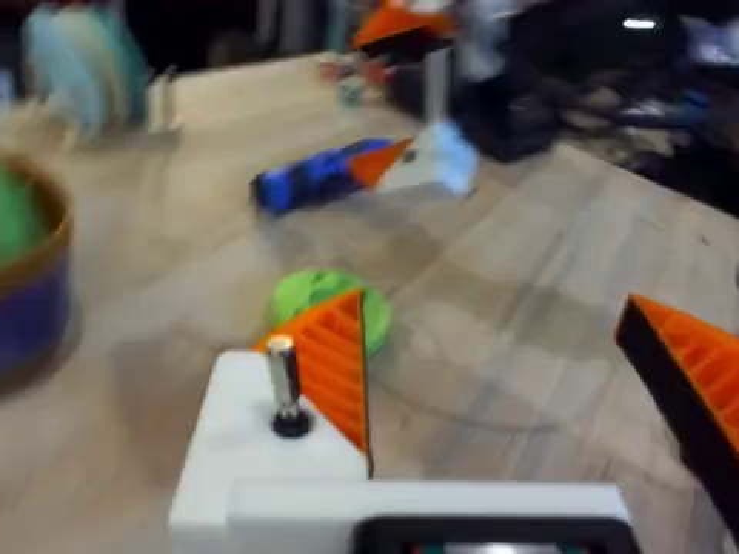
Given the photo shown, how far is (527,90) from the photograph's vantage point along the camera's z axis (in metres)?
0.361

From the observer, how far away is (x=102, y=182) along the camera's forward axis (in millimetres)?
506

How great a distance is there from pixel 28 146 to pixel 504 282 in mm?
468

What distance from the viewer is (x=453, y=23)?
0.397m

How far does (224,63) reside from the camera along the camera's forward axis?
94.48 inches

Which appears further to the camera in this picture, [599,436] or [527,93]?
[599,436]

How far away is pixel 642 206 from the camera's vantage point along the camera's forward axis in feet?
2.612

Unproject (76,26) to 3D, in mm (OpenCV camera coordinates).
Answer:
(-263, -224, 503)

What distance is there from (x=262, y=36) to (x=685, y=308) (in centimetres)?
302.5

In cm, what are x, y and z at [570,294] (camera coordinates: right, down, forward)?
(19.8, 1.8, 55.5)

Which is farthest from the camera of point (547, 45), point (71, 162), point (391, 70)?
point (391, 70)

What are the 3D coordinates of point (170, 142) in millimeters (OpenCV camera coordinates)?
(-214, -144, 601)

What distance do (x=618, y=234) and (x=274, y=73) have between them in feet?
1.826

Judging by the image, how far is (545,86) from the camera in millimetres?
355

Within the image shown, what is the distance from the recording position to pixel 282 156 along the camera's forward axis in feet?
2.107

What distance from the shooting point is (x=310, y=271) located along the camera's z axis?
1.444 ft

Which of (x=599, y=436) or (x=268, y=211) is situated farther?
(x=268, y=211)

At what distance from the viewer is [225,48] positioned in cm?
236.5

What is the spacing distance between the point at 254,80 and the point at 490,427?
2.090 ft

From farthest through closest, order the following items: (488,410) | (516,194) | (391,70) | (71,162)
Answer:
1. (391,70)
2. (516,194)
3. (71,162)
4. (488,410)

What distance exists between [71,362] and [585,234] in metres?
0.566

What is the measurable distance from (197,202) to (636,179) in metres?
0.697

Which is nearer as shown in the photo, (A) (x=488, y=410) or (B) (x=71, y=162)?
(A) (x=488, y=410)
